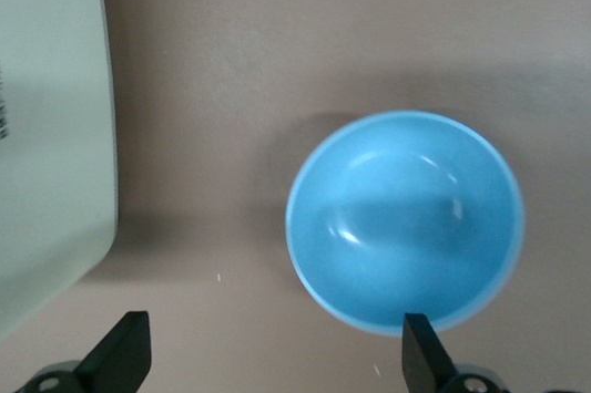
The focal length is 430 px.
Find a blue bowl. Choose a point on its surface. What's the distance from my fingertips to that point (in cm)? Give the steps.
Where the fingertips would meet: at (275, 338), depth ≈ 16.4 cm
Blue bowl: at (404, 221), depth ≈ 28.6 cm
Ahead = object depth - fingertip depth = 28.6 - 16.4 = 12.2 cm
Right of the fingertips ≈ 7.8 cm
Down from the fingertips ≈ -3.2 cm
Total distance = √(ahead² + right² + down²) = √(12.2² + 7.8² + (-3.2)²) = 14.8 cm
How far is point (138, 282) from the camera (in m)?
0.313
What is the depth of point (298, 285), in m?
0.310
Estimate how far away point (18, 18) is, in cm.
18.1
